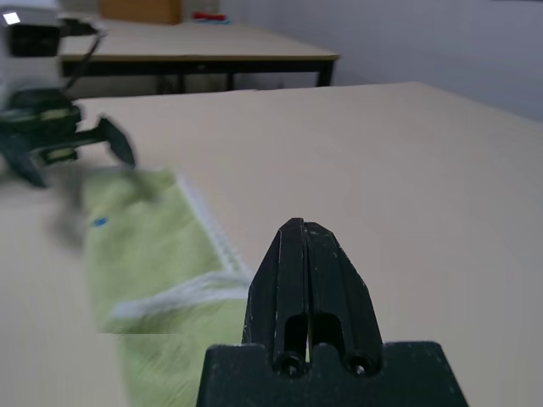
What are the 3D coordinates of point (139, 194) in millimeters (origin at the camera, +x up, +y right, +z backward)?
(10, -139, -362)

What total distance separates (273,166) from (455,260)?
0.257 meters

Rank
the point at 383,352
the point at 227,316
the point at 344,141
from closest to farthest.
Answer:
the point at 383,352 → the point at 227,316 → the point at 344,141

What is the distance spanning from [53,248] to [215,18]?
1.700m

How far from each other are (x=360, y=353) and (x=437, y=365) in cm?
1.4

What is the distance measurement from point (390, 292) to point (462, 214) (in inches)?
8.09

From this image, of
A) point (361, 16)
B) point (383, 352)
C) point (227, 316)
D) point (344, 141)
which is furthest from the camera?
point (361, 16)

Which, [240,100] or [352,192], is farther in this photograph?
[240,100]

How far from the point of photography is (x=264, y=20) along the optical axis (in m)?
1.961

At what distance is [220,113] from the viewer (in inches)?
25.33

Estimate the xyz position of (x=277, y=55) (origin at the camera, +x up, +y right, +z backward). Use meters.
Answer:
(0.532, 0.036, -1.193)

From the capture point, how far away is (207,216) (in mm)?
354

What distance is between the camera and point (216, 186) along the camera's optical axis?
16.44 inches

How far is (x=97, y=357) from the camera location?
222 millimetres

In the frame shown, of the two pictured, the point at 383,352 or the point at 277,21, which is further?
the point at 277,21

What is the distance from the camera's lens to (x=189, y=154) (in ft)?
1.581

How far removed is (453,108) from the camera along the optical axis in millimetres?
879

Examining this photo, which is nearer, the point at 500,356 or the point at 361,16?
the point at 500,356

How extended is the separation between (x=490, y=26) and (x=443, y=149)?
63.0cm

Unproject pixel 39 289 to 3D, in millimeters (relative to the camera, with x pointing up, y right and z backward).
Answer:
(-68, -181, -262)

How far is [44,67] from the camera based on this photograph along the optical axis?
312 mm

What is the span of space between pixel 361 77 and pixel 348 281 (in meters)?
1.504

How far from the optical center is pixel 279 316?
78mm
